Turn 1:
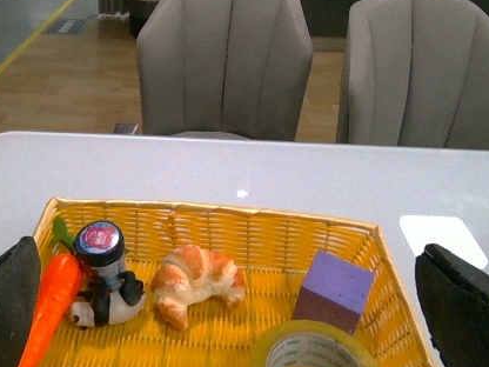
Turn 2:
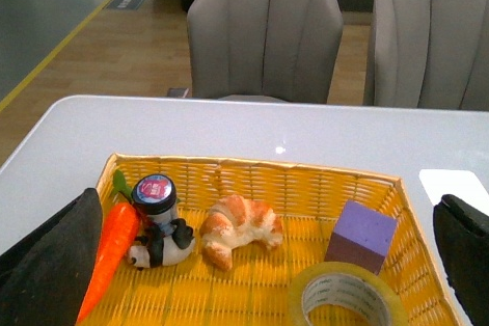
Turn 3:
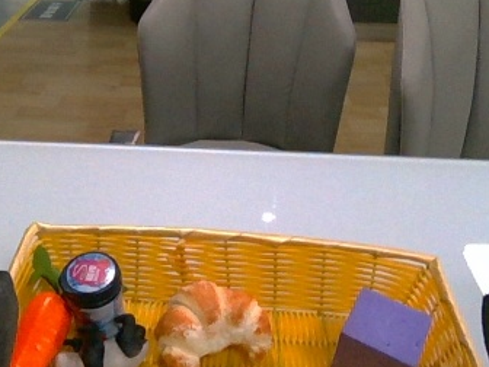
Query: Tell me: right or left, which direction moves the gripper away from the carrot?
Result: right
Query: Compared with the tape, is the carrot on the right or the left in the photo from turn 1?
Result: left
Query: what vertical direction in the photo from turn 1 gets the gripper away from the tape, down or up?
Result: up
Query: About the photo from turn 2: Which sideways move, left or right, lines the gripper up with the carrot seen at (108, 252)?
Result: left
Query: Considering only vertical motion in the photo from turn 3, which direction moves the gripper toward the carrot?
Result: down
